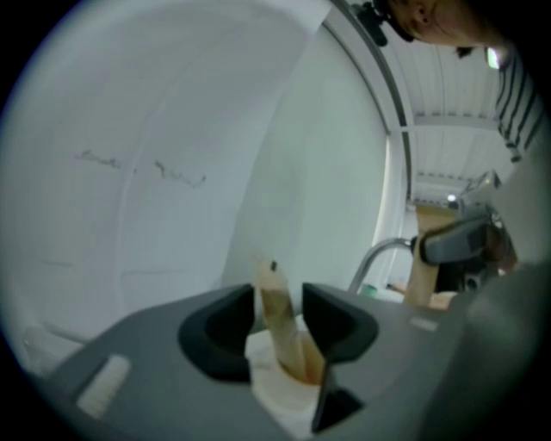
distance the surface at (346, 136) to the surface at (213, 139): 676 mm
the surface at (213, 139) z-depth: 92 mm
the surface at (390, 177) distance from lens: 1177 mm
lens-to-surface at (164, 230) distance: 81 mm
